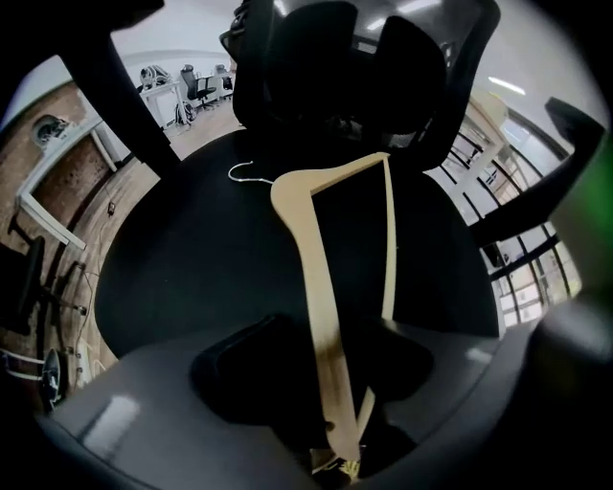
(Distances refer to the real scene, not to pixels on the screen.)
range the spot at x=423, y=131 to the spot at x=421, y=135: 9 mm
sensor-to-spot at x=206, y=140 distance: 1167 mm
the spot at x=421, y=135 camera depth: 213 mm
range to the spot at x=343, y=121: 234 mm
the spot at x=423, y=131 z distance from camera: 205 mm
